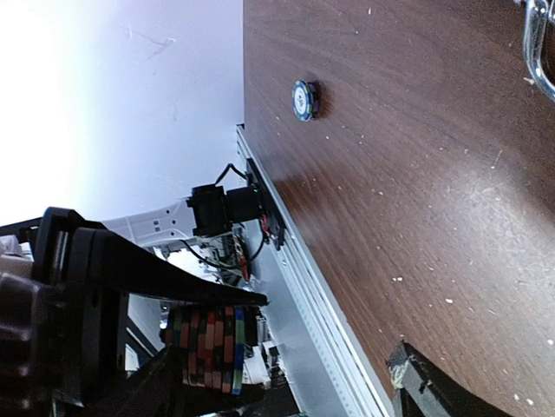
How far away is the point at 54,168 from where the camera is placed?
1.772ft

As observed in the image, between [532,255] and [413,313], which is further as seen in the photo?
[413,313]

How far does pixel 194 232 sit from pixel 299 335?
0.879ft

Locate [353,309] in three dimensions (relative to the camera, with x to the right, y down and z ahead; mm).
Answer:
(75, 108, 290)

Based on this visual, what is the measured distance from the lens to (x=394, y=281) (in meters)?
0.212

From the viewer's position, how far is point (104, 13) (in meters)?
0.390

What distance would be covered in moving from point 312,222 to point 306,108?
141 millimetres

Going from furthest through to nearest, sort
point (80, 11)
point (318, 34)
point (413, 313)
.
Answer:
1. point (80, 11)
2. point (318, 34)
3. point (413, 313)

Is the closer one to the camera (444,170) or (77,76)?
(444,170)

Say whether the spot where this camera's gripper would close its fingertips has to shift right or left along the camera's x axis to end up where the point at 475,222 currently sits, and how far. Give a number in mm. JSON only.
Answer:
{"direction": "right", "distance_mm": 99}

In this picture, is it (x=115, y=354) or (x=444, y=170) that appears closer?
(x=115, y=354)

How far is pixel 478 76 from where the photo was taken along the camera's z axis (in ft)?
0.353

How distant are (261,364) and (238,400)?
100.4 centimetres

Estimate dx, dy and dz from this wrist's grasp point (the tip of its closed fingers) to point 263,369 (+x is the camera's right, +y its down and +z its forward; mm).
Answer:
(-70, 543, 876)

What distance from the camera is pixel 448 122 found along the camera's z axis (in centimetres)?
13.4

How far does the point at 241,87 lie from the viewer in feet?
1.925

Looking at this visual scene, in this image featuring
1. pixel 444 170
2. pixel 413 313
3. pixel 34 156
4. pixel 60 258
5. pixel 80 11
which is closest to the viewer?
pixel 60 258

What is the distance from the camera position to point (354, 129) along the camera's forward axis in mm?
224

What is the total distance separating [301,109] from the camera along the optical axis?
278 mm

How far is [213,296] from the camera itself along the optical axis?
11.7cm

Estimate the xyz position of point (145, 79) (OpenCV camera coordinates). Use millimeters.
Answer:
(-272, -253, 507)

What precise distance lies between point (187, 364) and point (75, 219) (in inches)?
2.97

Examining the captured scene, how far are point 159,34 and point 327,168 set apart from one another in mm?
434

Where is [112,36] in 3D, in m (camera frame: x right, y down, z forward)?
(-0.318, -0.318, 0.425)

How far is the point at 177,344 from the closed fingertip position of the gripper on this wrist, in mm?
45

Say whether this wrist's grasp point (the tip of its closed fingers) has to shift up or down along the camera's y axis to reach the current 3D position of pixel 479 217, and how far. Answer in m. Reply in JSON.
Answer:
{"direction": "up", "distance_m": 0.049}

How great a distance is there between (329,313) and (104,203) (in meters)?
0.611
